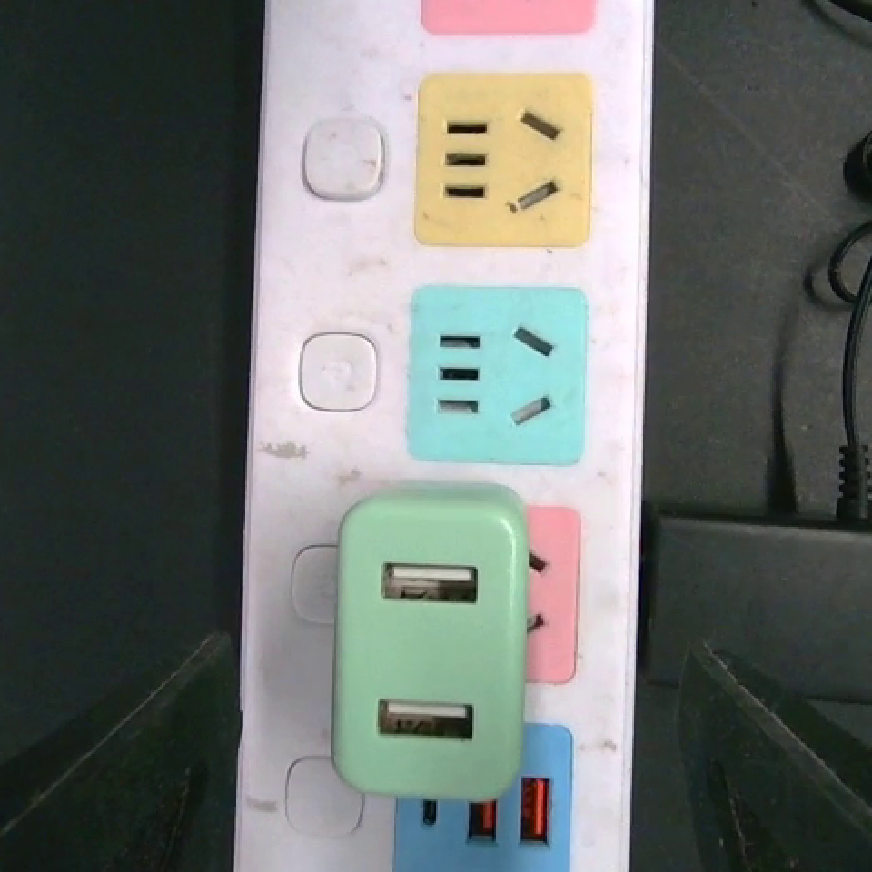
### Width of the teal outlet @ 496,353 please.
The teal outlet @ 496,353: about 3.4 cm.

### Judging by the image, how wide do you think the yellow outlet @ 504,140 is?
3.3 cm, roughly.

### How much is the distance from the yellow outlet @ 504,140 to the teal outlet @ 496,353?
The distance is about 4.1 cm.

